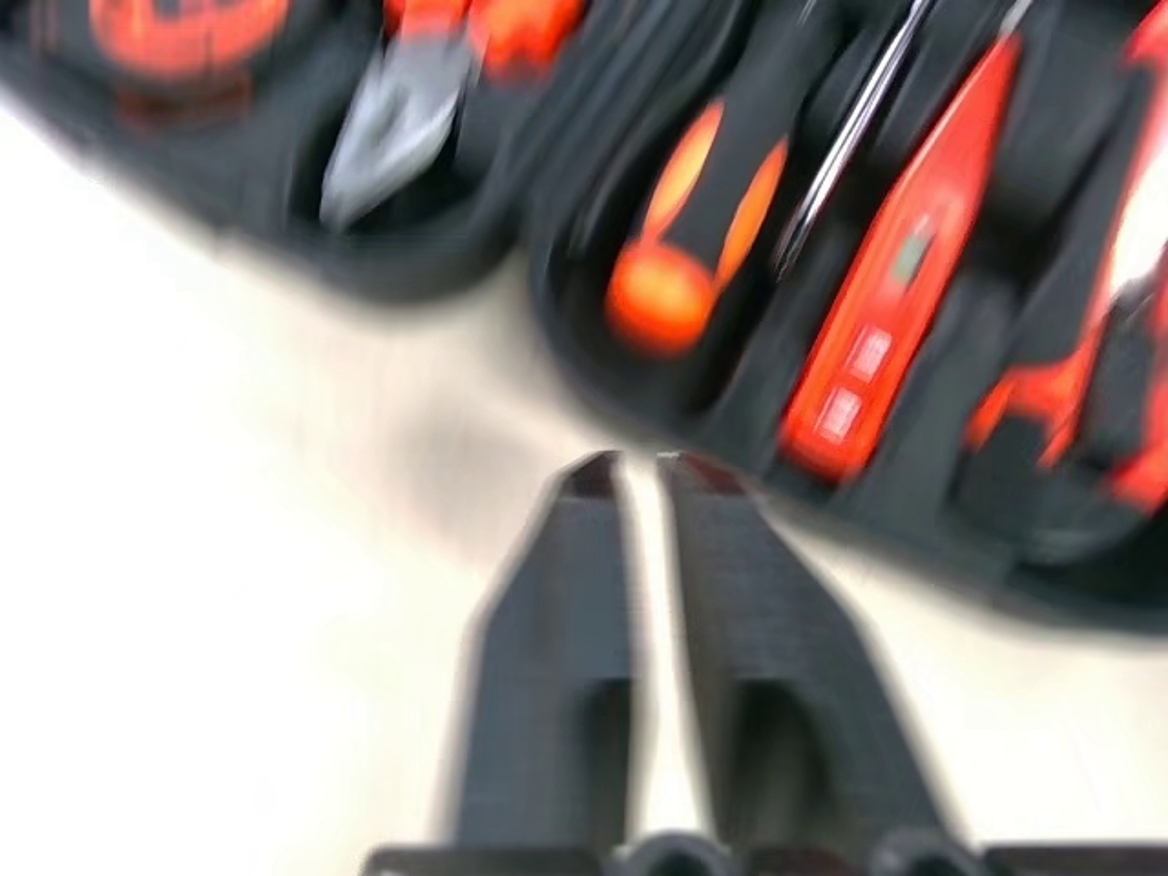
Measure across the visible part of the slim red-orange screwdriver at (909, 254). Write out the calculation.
Actual span ≈ 1.8 cm
Opposite edges: (866, 235), (952, 274)
Apparent span = sqrt((952 - 866)^2 + (274 - 235)^2) = 94 px
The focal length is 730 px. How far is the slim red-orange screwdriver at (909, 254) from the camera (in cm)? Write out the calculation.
Depth = focal length * actual span / apparent span = 730 * 1.8 / 94 = 14.0 cm
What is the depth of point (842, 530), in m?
0.128
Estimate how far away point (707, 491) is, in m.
0.080
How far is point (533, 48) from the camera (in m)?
0.154
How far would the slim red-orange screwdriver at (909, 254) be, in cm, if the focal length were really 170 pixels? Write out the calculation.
Depth = focal length * actual span / apparent span = 170 * 1.8 / 94 = 3.3 cm
